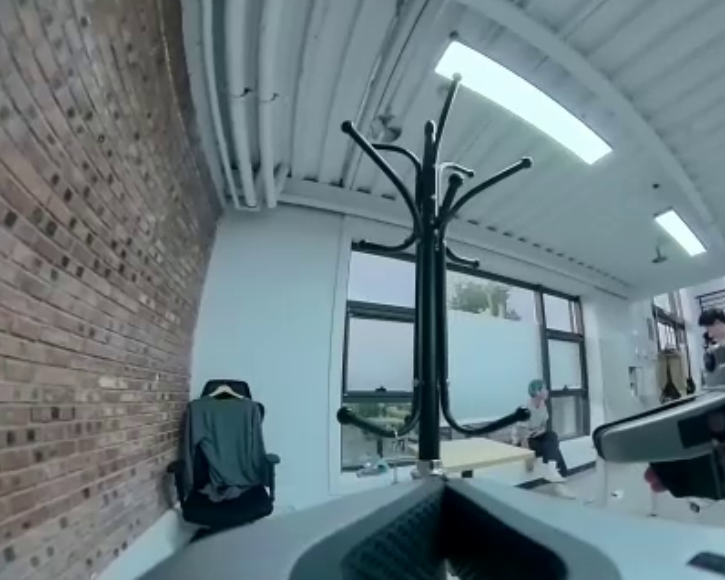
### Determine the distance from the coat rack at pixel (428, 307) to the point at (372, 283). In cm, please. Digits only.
234.4

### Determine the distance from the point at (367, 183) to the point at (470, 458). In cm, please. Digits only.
236.3

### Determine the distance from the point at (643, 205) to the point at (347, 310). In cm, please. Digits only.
313.5

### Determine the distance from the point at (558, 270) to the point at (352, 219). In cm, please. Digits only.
261.9

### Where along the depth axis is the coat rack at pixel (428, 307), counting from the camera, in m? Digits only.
0.411

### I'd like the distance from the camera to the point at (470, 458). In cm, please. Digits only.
121.5

